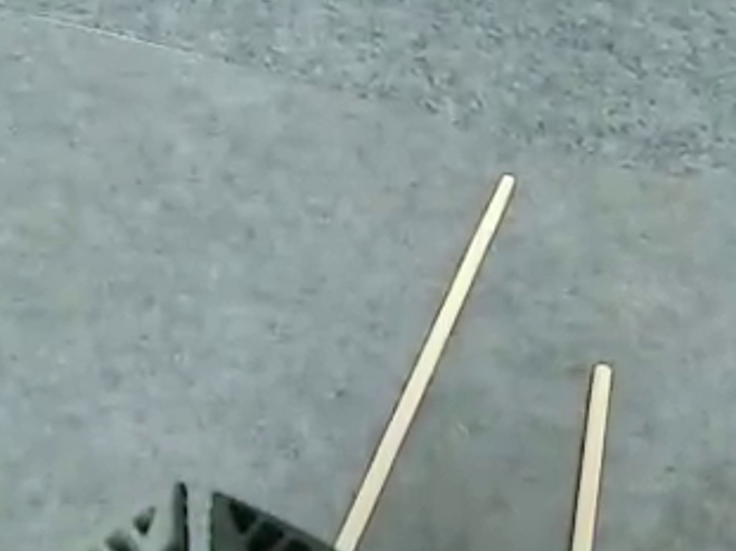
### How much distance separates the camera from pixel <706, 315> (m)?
About 0.382m

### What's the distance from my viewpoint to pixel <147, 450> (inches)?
About 12.2in

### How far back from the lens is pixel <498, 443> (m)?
About 0.339m

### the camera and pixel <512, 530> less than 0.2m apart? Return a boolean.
False

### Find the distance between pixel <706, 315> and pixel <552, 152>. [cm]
About 8.0cm

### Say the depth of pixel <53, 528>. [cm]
About 29.3cm

